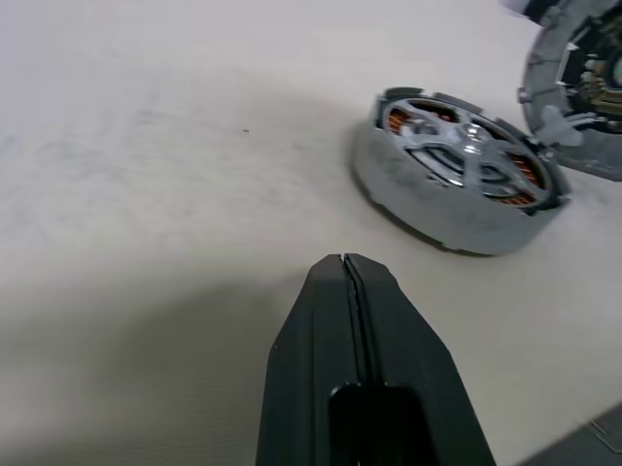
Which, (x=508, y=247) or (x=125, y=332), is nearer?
(x=125, y=332)

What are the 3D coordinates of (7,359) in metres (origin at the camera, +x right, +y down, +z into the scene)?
(-0.070, 0.029, 0.086)

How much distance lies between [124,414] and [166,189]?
76mm

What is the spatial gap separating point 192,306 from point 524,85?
172mm

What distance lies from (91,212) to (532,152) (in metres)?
0.187

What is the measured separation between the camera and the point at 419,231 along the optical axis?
0.517 feet

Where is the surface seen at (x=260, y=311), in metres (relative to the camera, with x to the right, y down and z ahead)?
(-0.015, 0.022, 0.110)

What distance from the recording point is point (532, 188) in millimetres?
161

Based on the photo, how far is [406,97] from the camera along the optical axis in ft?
0.593

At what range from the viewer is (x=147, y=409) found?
0.281 feet

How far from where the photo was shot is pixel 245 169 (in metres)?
0.154

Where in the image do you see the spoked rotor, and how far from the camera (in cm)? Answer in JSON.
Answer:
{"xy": [473, 156], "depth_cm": 16.7}

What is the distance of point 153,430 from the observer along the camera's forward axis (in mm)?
83

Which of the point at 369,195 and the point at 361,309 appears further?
the point at 369,195

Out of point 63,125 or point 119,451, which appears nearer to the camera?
point 119,451

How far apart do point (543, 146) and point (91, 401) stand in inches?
7.74

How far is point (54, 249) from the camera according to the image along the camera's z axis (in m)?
0.107

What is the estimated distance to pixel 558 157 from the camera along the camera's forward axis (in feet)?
0.564
